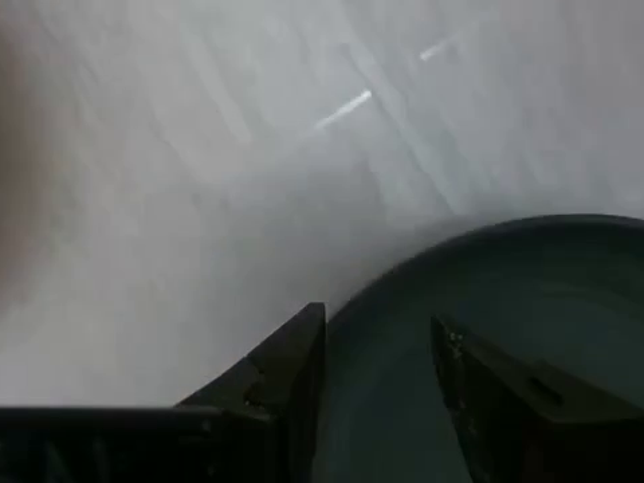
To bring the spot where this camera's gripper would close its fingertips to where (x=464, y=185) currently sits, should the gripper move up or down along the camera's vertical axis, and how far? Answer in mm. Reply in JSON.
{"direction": "up", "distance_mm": 38}

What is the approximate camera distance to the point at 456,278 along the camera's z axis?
0.473 feet

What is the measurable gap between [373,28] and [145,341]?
0.134m

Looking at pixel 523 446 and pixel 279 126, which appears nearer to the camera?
pixel 523 446

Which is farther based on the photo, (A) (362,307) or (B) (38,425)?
(A) (362,307)

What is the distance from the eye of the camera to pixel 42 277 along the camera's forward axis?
0.157 meters

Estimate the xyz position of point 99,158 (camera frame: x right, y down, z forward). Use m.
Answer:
(-0.077, -0.029, 0.151)

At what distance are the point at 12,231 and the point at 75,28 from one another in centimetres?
7.4

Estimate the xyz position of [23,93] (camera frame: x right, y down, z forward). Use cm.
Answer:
(-10.3, -5.1, 15.1)

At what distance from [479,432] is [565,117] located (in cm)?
11.3

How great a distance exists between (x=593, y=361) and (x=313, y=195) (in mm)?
111

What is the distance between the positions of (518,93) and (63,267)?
0.551 feet

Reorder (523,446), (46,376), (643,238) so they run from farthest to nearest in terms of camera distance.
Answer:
(46,376), (643,238), (523,446)

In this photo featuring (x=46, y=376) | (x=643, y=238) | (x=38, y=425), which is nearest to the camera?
(x=38, y=425)

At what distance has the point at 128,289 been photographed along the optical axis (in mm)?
155

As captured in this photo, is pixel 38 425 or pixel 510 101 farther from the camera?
pixel 510 101

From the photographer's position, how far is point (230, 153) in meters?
0.149

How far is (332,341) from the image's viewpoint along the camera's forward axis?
14.7 cm

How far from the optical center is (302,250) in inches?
5.92

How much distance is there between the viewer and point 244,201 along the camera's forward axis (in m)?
0.150

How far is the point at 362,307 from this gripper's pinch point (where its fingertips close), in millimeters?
38

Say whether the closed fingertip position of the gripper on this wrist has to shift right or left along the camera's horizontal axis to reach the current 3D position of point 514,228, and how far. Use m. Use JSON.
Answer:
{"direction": "right", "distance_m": 0.051}

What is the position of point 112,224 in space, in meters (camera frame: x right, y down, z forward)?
(-0.074, -0.006, 0.153)

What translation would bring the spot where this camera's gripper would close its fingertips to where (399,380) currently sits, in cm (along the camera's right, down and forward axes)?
(1.4, 2.8, 3.9)

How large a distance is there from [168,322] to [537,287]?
0.420ft

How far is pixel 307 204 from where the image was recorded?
0.488 feet

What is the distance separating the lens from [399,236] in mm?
149
